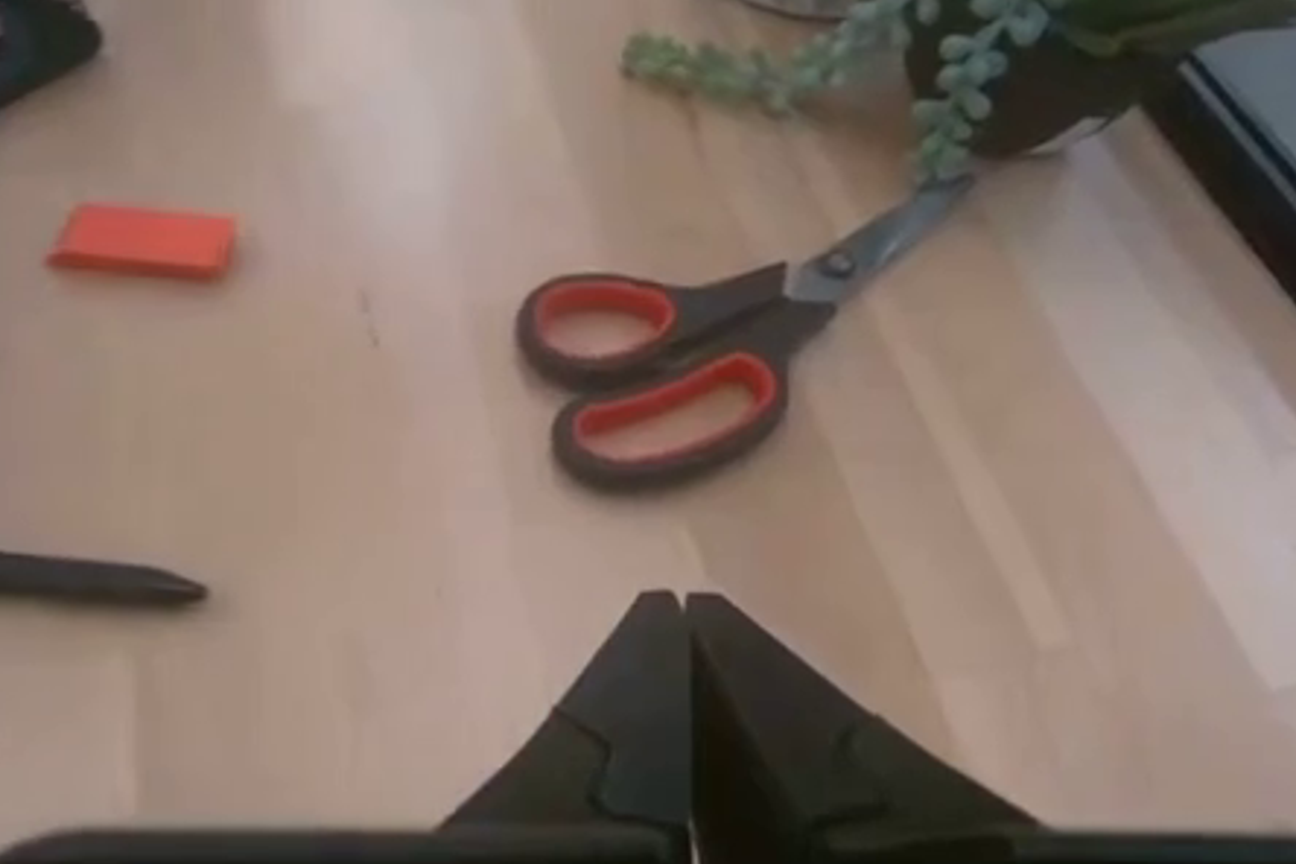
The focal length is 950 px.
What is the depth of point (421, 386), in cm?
26.8
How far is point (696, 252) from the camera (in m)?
0.308
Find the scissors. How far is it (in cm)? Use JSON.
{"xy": [728, 328], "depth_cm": 28.4}
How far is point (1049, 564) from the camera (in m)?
0.264
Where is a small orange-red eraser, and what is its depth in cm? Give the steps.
Position in the image: (118, 237)
Edges: (62, 234), (228, 249)
Size in the image = √((228 - 62)² + (249 - 234)²) = 167 px
Real size ≈ 4.8 cm
Distance = focal length × real size / size in the image = 950 × 4.8 / 167 = 27.3 cm
